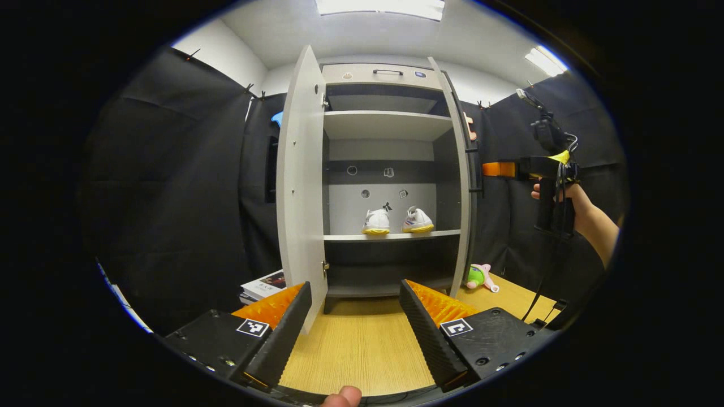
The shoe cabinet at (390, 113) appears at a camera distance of 52.0 centimeters.
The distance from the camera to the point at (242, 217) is 86.0 centimeters.
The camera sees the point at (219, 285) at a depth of 62.0 centimeters.
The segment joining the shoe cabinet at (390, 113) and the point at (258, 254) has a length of 103.0 centimeters.
